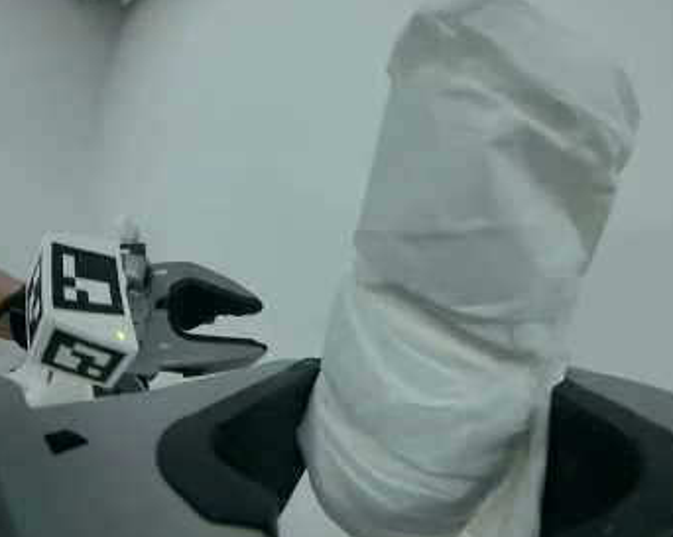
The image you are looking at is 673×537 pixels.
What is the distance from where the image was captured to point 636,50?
24.2cm

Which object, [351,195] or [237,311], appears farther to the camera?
[351,195]

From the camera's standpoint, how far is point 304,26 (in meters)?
0.63

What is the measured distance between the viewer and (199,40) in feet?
2.89

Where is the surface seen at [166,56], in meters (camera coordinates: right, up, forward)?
(-0.758, 0.813, 1.016)

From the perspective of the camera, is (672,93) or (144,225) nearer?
(672,93)

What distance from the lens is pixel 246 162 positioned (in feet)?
2.47

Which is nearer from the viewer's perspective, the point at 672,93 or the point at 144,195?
the point at 672,93

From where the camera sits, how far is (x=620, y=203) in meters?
0.31

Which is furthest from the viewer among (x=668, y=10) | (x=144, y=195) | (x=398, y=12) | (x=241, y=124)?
(x=144, y=195)

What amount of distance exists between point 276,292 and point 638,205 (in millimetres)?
745

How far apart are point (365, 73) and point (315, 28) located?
22.6cm

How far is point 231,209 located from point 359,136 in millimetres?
406

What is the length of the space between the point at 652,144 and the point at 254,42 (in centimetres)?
99.1

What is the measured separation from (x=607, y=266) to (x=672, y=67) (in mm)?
377

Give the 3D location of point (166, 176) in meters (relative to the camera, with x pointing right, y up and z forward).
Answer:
(-0.590, 0.287, 0.967)

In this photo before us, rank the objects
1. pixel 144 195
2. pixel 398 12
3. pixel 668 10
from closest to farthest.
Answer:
pixel 668 10
pixel 398 12
pixel 144 195

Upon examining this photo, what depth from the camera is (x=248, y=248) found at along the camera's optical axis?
76.4 cm

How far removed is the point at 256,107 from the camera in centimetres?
72.5

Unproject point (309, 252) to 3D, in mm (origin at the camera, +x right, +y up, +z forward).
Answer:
(-58, 33, 660)

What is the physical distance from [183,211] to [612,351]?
3.612 ft

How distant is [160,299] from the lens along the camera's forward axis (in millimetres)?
288

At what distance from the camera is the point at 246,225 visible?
76.2 centimetres
